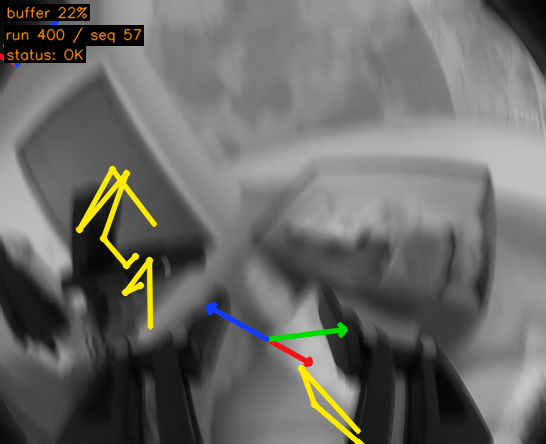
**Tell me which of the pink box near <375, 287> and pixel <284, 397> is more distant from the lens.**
pixel <284, 397>

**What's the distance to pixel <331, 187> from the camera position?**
13.8 in

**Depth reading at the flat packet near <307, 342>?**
6.7 in

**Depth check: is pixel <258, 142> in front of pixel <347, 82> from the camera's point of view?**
no

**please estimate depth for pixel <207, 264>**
19.4 in

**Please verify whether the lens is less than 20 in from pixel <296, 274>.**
yes

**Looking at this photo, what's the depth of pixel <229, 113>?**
17.6 in

